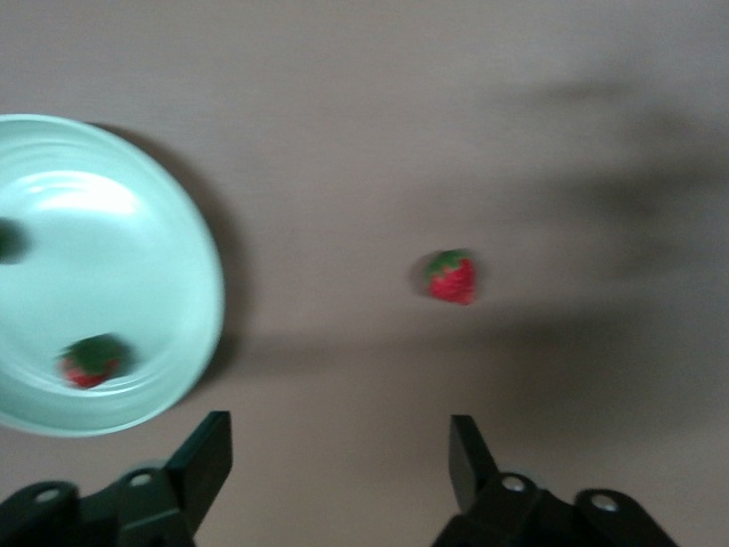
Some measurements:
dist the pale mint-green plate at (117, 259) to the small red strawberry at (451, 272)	21.4 cm
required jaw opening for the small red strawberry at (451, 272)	2.9 cm
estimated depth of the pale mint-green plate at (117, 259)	28.3 cm
